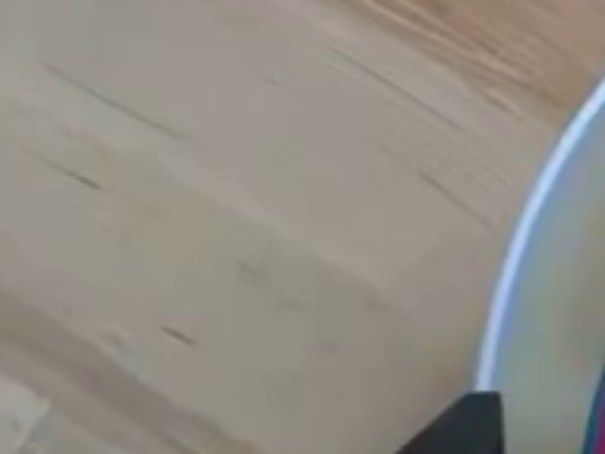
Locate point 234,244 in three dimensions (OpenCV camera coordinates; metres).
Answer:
(-0.011, 0.003, 0.192)

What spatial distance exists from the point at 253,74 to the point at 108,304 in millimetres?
50

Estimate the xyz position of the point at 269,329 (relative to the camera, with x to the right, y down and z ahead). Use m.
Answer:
(-0.005, 0.018, 0.187)

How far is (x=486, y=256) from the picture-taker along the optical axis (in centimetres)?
18.5

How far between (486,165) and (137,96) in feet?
0.22

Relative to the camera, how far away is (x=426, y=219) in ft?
0.62

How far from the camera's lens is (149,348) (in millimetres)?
189

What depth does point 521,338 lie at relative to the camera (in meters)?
0.12

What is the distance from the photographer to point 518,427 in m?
0.12

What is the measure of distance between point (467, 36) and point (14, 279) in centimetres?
9.4

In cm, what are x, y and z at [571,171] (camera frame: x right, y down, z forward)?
(3.4, -0.7, 12.7)

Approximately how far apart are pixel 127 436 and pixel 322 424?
3.3cm

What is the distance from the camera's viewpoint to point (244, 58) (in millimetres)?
202

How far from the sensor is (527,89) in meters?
0.19

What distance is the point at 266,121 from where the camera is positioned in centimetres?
19.8

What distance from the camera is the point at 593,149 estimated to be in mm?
128
